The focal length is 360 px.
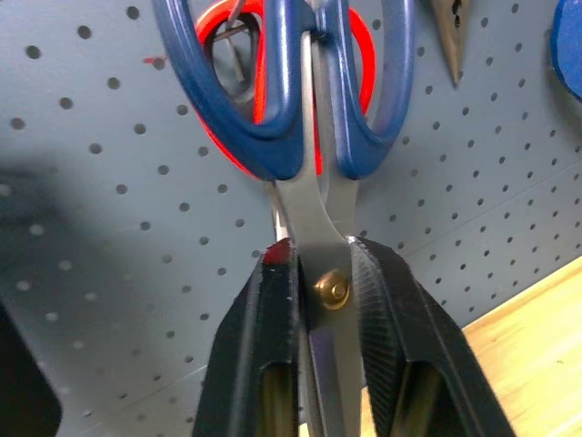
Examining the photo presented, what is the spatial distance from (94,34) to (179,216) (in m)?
0.111

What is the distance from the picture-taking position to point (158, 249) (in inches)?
9.26

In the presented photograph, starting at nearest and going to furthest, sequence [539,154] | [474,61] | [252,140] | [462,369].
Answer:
1. [462,369]
2. [252,140]
3. [474,61]
4. [539,154]

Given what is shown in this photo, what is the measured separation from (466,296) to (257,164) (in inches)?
12.42

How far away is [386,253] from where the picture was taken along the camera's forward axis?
88 mm

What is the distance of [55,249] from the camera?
0.710ft

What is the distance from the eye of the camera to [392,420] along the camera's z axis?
67 mm

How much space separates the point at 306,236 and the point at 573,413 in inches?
10.41

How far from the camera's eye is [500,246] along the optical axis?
1.069ft

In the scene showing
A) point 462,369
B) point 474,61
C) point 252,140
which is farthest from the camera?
point 474,61

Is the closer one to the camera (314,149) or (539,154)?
(314,149)

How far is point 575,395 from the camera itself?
0.800ft

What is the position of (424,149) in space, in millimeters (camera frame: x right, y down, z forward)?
(99, -53, 261)

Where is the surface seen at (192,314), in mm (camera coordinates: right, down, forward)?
(-71, 67, 260)

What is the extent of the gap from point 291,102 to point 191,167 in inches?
5.78

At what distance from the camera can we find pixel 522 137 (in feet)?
0.934

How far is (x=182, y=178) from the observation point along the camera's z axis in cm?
22.4

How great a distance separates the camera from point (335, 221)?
10.0 centimetres

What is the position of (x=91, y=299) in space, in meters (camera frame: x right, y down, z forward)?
(-0.131, 0.051, 0.234)

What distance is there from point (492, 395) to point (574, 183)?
355mm

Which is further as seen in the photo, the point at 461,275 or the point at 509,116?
the point at 461,275

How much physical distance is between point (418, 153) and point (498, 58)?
0.286 feet

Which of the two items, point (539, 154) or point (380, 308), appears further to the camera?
point (539, 154)
